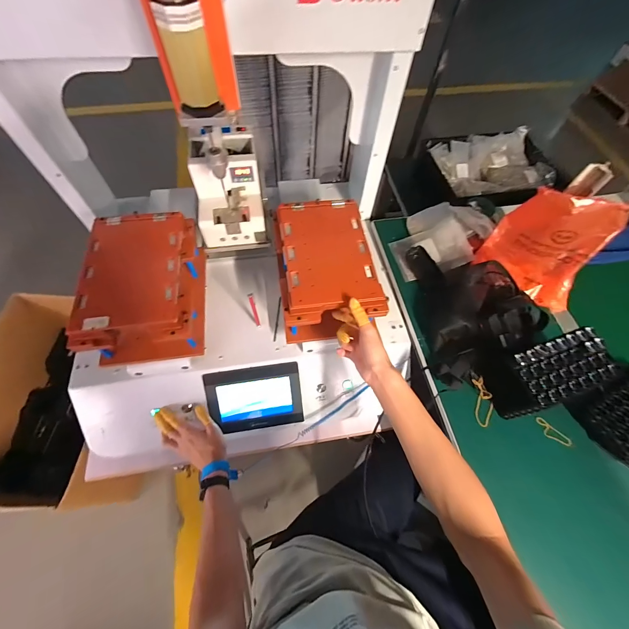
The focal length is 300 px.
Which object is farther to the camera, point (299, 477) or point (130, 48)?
point (299, 477)

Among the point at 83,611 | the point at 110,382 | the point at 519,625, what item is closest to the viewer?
the point at 519,625

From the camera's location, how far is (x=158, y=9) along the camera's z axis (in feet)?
1.060

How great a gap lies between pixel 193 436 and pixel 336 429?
34.0cm

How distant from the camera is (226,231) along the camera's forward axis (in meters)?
0.620

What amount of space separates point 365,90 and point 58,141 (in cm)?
60.3

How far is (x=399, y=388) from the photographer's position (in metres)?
0.458

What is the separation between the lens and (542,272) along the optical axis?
671mm

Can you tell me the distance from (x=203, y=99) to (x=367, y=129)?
1.287ft

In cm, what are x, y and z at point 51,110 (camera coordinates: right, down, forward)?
(-47.5, -36.8, 54.9)

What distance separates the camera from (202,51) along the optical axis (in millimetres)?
377

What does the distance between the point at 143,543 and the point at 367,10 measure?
166.8 centimetres

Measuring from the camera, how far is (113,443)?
639 millimetres

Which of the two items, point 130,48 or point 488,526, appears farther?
point 130,48

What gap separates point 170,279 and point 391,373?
1.360ft

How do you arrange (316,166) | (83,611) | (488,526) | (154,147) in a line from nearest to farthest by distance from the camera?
(488,526), (154,147), (83,611), (316,166)

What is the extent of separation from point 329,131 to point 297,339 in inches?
44.72

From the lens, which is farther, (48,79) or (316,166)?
(316,166)

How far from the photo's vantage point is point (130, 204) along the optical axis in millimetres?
806

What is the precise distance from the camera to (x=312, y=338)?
62.0 cm

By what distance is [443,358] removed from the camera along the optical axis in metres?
0.627

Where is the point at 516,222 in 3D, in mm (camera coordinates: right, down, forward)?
(434, -199, 653)

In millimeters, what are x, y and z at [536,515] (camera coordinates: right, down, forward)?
(416, 376, 569)
